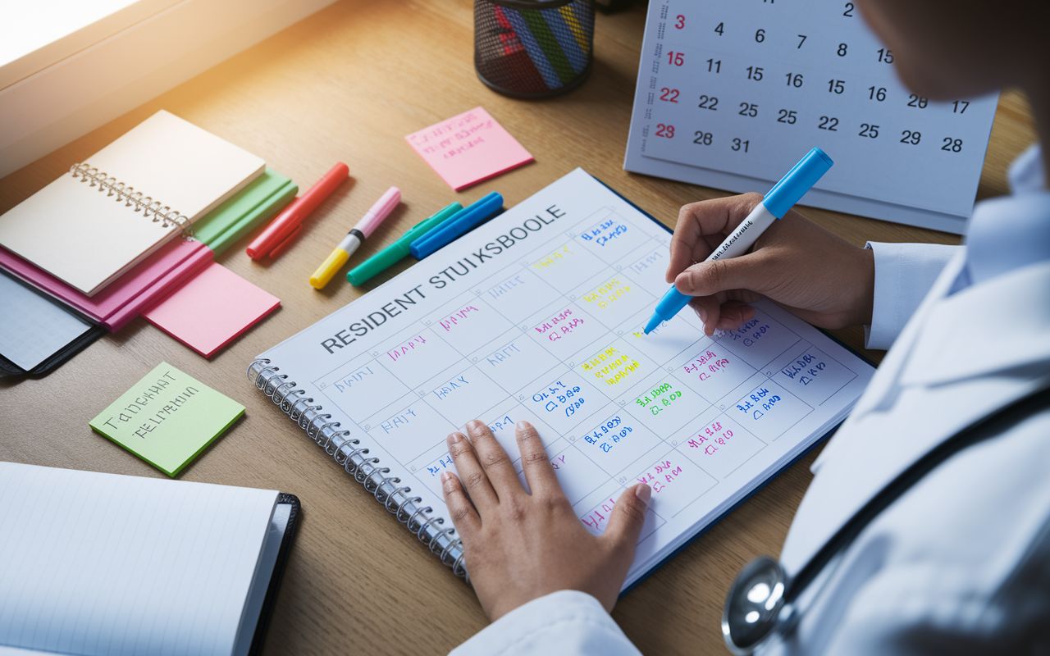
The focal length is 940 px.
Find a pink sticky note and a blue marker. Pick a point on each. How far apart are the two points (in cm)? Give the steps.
Pink sticky note: at (211, 310), depth ≈ 65.4 cm
Blue marker: at (753, 224), depth ≈ 61.3 cm
Gap across the image ≈ 37.1 cm
Depth gap = 65.4 − 61.3 = 4.1 cm
Total distance = √(gap across the image² + depth gap²) = √(37.1² + 4.1²) = 37.3 cm
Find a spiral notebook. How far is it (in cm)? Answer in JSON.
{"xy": [563, 375], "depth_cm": 60.2}
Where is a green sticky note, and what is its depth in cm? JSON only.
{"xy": [167, 418], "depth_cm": 59.3}
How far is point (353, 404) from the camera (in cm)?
58.6
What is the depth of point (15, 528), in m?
0.515
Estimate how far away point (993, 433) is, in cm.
37.7
